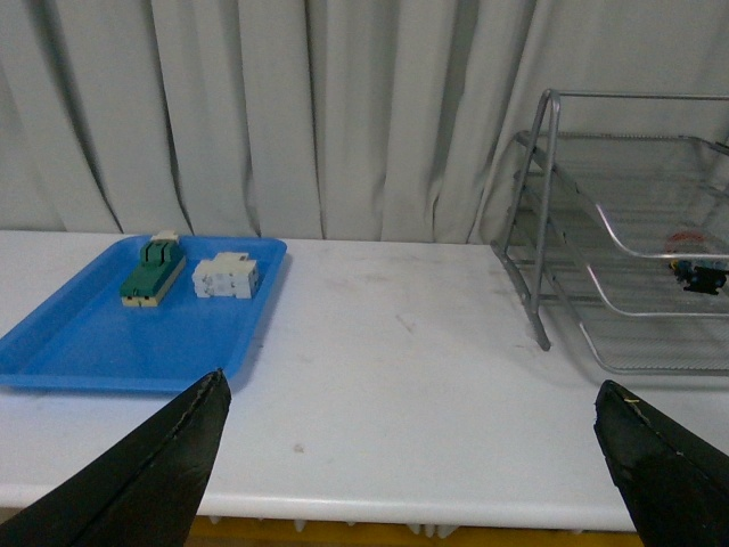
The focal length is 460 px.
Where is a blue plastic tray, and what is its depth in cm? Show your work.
Location: (82, 341)
Opposite edges: (32, 312), (260, 315)
Size in the image = √((260 − 32)² + (315 − 312)²) = 228 px
Physical size ≈ 27.0 cm
Depth = focal length × physical size ÷ size in the image = 460 × 27.0 ÷ 228 = 54.5 cm
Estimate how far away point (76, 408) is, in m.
0.439
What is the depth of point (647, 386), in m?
0.479
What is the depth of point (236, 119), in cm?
64.5
